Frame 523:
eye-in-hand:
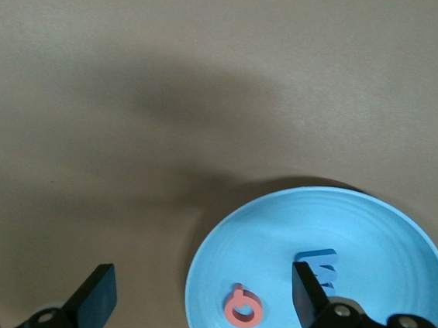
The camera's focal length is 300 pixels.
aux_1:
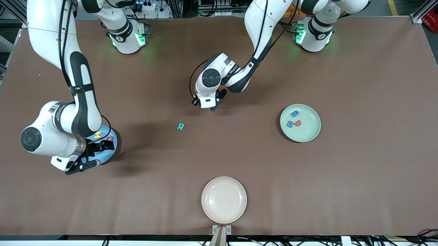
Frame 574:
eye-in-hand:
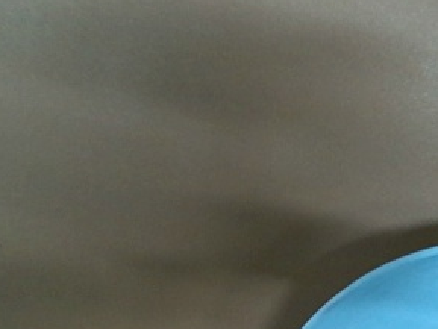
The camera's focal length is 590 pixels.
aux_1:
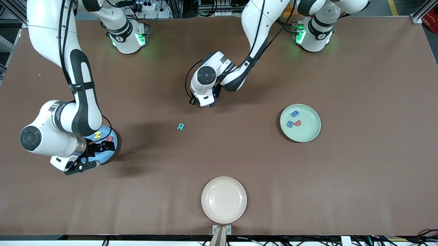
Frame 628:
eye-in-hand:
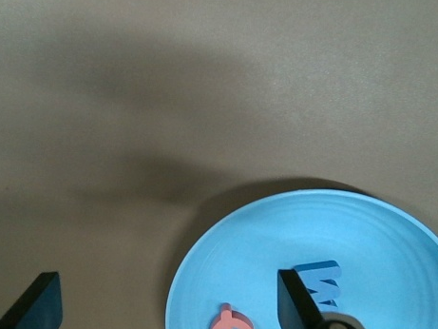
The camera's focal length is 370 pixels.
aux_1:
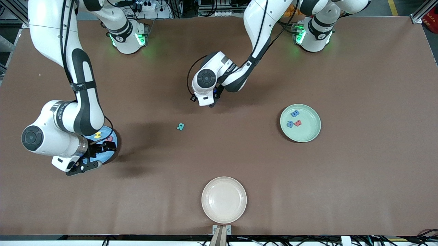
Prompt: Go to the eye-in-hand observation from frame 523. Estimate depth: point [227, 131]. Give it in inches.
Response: about 9.1 inches

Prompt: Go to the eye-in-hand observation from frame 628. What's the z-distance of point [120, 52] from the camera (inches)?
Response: about 9.3 inches

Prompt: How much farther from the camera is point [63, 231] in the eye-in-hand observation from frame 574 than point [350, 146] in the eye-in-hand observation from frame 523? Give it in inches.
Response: 2.1 inches

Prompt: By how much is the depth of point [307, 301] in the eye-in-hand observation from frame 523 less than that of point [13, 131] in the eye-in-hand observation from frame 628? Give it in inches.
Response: 5.1 inches

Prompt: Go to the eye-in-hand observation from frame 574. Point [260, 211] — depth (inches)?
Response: about 9.9 inches

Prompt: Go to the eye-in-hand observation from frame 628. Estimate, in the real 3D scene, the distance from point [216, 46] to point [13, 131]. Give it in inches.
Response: about 6.1 inches

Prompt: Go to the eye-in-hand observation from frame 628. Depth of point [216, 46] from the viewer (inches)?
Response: about 9.2 inches

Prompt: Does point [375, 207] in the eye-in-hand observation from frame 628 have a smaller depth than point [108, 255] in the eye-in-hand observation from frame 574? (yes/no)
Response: yes

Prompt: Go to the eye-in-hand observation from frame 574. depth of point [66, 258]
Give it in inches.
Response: about 10.9 inches

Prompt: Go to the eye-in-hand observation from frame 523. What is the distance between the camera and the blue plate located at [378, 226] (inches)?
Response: about 8.8 inches

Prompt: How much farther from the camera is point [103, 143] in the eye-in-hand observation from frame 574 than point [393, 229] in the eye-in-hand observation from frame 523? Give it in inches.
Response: 1.7 inches

